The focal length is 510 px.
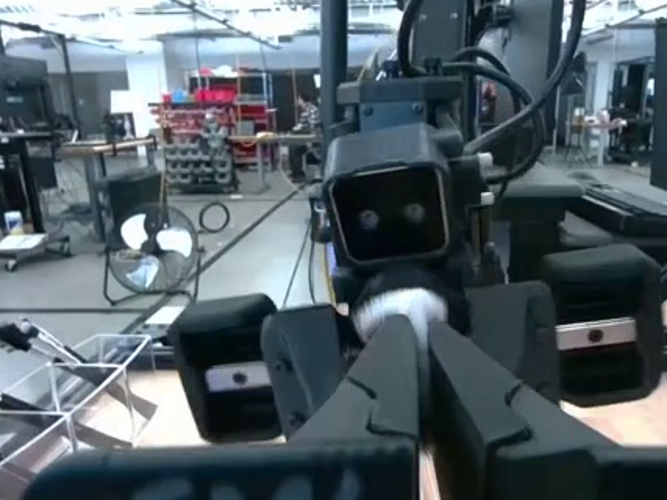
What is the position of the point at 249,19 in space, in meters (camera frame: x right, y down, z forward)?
(-0.729, -2.019, 4.506)

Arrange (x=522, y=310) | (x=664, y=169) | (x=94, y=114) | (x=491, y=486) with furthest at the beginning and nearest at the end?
(x=94, y=114) > (x=664, y=169) > (x=522, y=310) > (x=491, y=486)

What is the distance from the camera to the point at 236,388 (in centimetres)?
19.5

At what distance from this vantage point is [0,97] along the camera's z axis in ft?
11.800

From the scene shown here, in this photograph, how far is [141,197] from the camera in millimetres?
3685

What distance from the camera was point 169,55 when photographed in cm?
454.2

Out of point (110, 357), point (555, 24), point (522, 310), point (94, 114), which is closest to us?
point (522, 310)

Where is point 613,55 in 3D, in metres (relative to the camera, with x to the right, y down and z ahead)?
(2.287, -1.593, 3.934)

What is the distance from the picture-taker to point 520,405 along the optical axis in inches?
2.62

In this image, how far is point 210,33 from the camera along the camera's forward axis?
4.535m

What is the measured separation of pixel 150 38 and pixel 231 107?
2.859ft

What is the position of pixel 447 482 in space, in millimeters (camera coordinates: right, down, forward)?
(18, 37, 79)

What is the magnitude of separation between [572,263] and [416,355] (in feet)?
0.378

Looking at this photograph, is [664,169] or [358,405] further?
[664,169]

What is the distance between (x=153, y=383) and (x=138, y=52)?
458.2 cm

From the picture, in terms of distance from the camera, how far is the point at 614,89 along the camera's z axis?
13.029 ft

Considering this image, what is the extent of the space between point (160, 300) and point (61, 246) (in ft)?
4.282

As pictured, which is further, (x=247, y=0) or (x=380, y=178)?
(x=247, y=0)

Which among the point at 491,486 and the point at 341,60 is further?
the point at 341,60

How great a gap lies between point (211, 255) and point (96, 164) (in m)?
1.428

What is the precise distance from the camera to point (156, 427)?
465 mm

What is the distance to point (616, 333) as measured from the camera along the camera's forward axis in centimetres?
17.3

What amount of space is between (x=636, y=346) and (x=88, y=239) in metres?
4.300
